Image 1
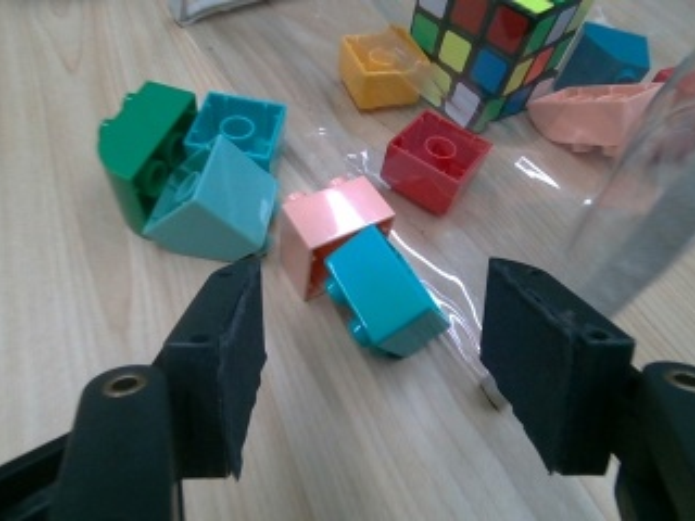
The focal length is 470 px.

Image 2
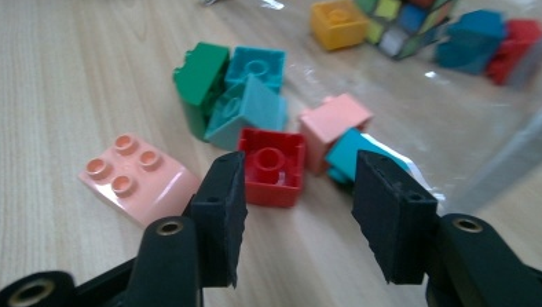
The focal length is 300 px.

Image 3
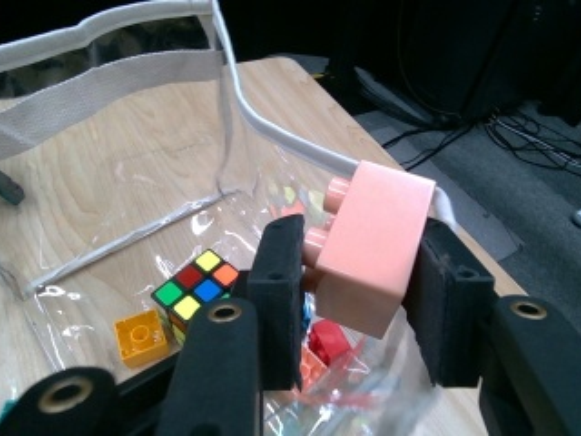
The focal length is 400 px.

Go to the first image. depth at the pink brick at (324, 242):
14.2 centimeters.
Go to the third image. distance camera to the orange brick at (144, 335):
31.0 centimeters.
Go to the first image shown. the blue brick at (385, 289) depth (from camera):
13.5 centimeters.
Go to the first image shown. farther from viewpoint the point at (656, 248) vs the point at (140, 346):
The point at (140, 346).
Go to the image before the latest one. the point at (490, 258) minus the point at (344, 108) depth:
-9.4 centimeters.
